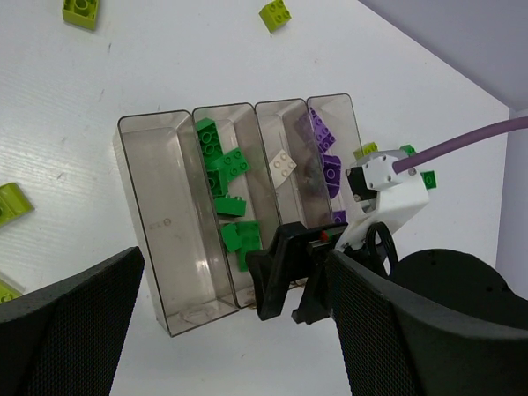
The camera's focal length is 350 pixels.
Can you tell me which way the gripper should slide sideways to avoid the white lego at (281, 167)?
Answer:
left
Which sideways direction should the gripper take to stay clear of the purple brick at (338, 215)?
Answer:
left
